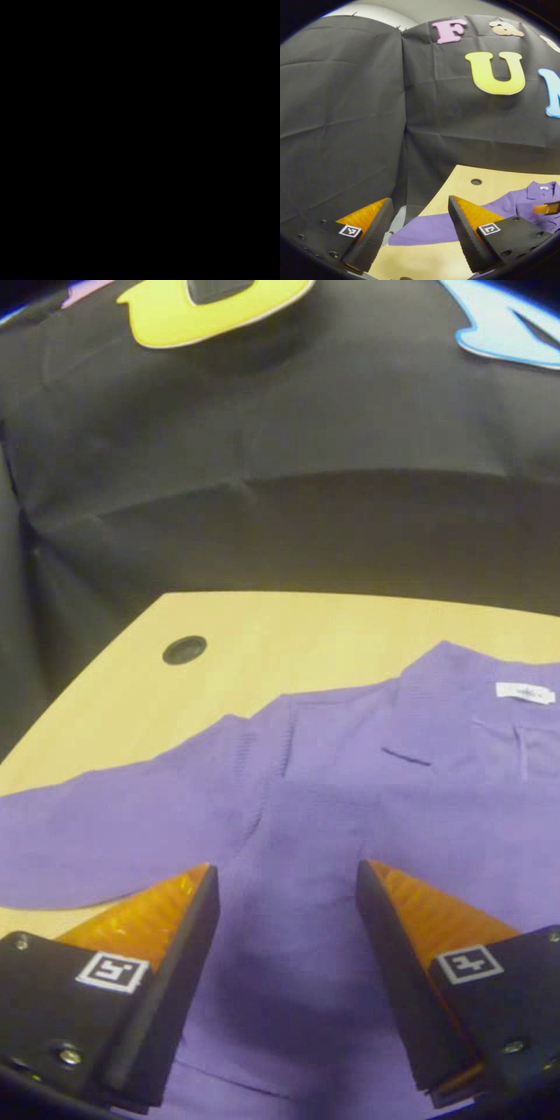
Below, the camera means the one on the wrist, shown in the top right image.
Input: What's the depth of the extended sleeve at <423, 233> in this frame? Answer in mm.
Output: 274 mm.
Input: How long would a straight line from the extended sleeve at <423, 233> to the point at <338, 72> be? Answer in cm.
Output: 86.3 cm.
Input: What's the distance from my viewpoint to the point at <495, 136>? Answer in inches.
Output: 23.9 in.
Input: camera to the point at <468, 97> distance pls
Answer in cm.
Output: 65.8 cm.
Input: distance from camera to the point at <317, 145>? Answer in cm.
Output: 42.0 cm.
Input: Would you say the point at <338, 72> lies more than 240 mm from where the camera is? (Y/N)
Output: Y.
